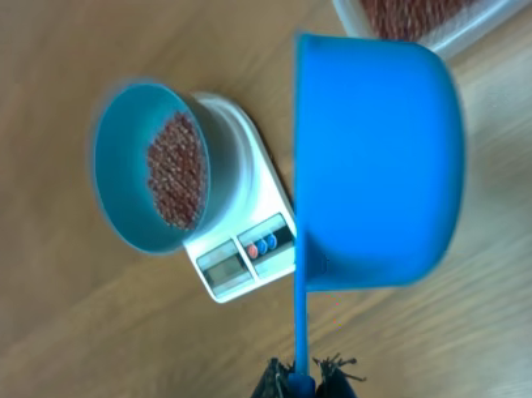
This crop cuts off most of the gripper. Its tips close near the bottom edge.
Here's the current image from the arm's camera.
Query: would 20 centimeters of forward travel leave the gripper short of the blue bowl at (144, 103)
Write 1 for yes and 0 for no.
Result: 1
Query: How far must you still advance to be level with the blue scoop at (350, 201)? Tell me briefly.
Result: Approx. 1.9 centimeters.
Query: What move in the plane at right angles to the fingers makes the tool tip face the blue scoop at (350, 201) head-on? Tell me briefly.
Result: Jog 0.8 centimeters to the right and 3.8 centimeters up.
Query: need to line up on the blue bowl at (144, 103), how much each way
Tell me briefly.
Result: 18.1 centimeters to the left and 1.2 centimeters up, roughly.
